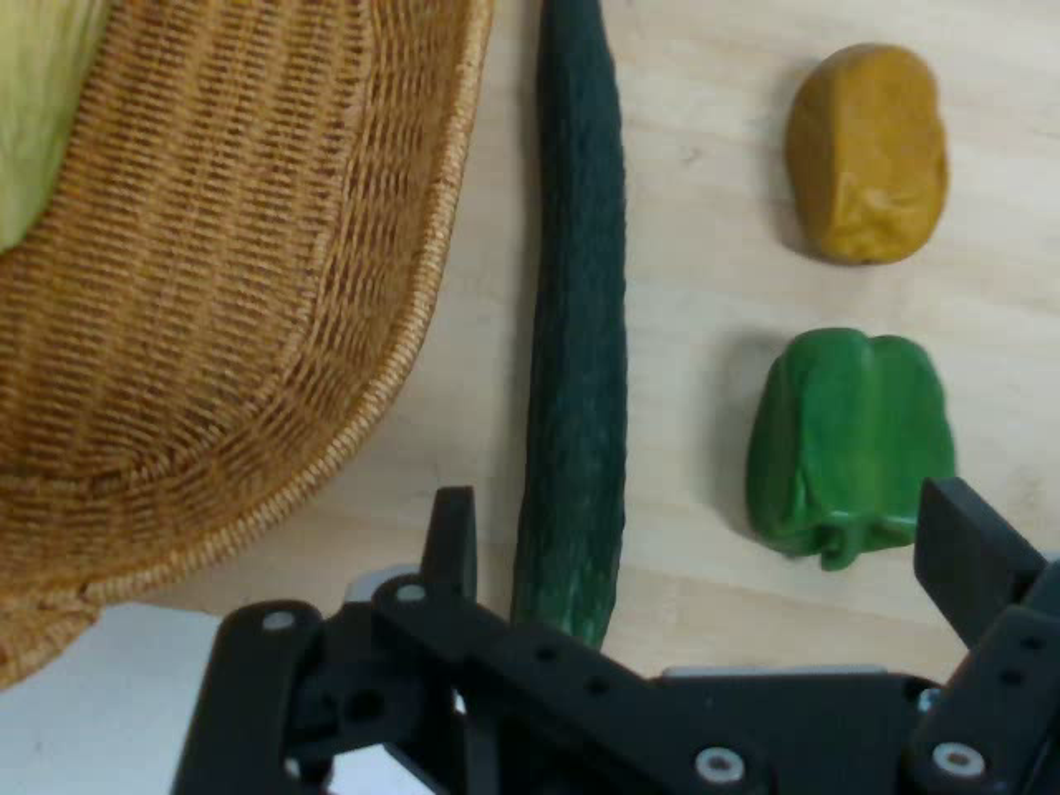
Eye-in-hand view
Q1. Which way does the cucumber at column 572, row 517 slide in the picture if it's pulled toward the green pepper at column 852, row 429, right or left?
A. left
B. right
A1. B

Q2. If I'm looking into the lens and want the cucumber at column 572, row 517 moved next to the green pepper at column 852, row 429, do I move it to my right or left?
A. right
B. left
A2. B

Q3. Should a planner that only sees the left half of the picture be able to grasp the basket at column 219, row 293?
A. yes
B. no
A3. A

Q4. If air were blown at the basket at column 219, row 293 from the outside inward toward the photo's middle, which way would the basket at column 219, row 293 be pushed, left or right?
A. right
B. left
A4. A

